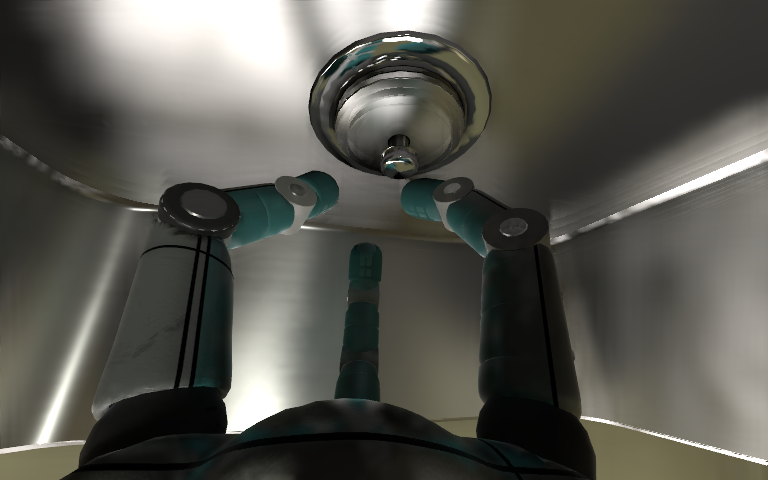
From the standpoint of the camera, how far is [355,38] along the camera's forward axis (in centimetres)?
10.2

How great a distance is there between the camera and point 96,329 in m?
0.198

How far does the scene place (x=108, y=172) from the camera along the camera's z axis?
0.602 ft

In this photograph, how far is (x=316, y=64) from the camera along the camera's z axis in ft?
0.366

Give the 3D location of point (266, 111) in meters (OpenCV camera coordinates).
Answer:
(-0.058, -0.064, 0.134)

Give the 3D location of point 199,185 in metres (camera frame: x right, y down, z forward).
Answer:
(-0.051, -0.015, 0.074)

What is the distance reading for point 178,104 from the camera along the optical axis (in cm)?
13.1

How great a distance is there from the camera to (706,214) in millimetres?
184

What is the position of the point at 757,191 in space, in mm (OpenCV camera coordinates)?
(226, -29, 163)

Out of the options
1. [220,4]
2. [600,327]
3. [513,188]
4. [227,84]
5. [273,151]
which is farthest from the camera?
[600,327]

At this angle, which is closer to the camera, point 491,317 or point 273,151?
point 491,317

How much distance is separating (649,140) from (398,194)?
5.91 inches

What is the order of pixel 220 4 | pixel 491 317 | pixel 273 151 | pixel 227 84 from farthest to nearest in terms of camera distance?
pixel 273 151
pixel 227 84
pixel 220 4
pixel 491 317

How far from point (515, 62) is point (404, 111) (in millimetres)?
48

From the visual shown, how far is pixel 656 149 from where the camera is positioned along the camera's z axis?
158 millimetres

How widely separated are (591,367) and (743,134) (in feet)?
0.681

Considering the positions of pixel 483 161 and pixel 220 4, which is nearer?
pixel 220 4

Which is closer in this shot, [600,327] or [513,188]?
[513,188]

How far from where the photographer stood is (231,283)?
0.065 meters

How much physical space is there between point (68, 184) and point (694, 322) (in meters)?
0.454

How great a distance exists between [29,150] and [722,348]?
0.452 metres

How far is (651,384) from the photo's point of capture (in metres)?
0.211

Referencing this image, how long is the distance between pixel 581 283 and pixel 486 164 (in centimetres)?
18.6
